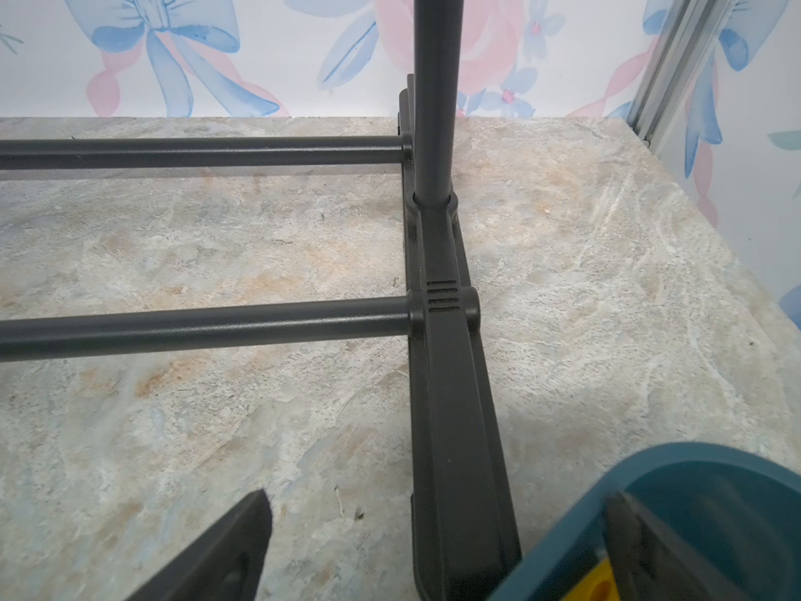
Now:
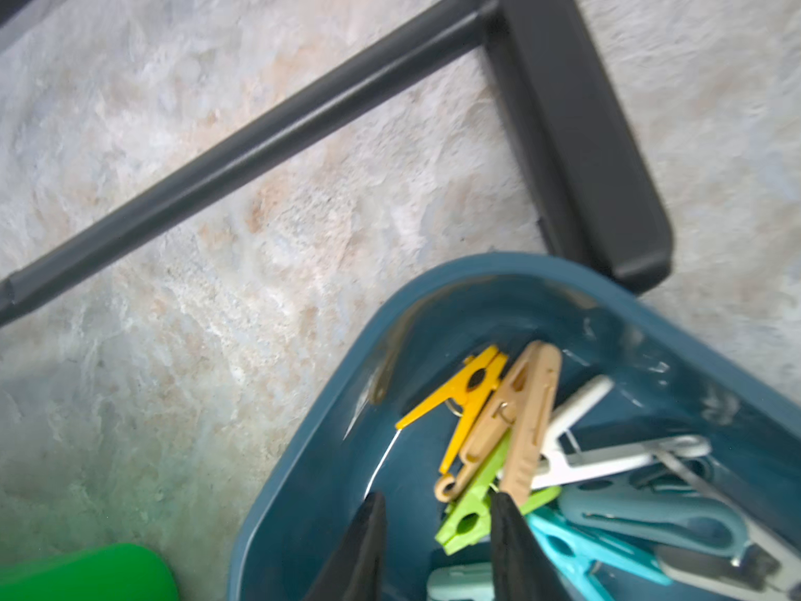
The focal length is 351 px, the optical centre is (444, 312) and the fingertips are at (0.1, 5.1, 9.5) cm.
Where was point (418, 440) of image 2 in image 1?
out of view
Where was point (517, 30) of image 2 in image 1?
[429, 343]
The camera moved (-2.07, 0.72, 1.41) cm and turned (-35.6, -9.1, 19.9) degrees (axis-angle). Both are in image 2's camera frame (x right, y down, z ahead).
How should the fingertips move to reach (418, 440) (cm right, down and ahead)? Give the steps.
Same point in image 1: out of view, so can't triangulate
Depth ≈ 16.2 cm
Right of the camera ≈ -1.2 cm
Down from the camera ≈ 5.5 cm
Offset = (right, down, depth) - fingertips = (-1.2, 5.5, 16.2) - (0.1, 5.1, 9.5) = (-1.3, 0.4, 6.7) cm
Would the fingertips close on that exact spot? no
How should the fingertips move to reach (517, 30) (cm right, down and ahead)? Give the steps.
Same point in image 1: (429, 343)
Lens distortion: small, but non-square pixels can throw off triangulation
Depth ≈ 12.3 cm
Right of the camera ≈ 2.6 cm
Down from the camera ≈ -9.3 cm
Offset = (right, down, depth) - fingertips = (2.6, -9.3, 12.3) - (0.1, 5.1, 9.5) = (2.5, -14.4, 2.8) cm
Would the fingertips close on that exact spot? no
